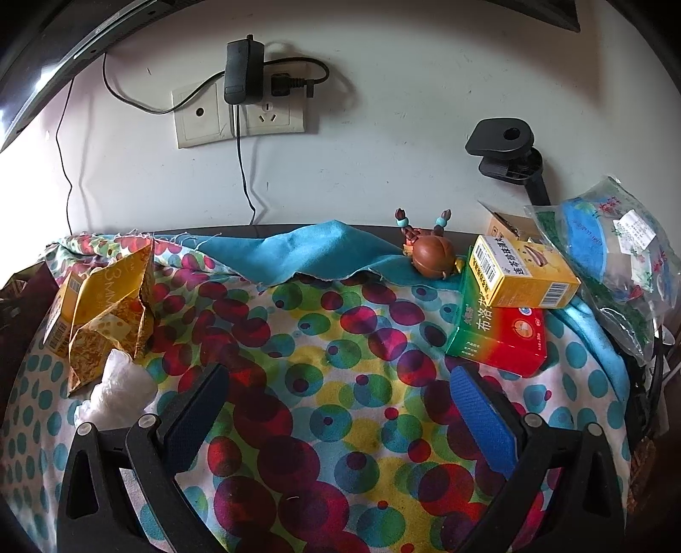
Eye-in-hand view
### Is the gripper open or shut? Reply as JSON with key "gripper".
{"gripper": "open"}

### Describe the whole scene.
An open two-jawed gripper faces a surface covered with a colorful dotted cloth, with a plain blue cloth along the back. A crumpled yellow package and a white wad lie on the left, while a small brown toy, some boxes and a clear plastic bag sit toward the right. Behind them is a pale wall with power sockets and a black adapter plugged in.

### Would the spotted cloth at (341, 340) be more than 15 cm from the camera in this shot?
yes

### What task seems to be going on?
Possibly picking up or tidying items

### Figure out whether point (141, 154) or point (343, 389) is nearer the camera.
point (343, 389)

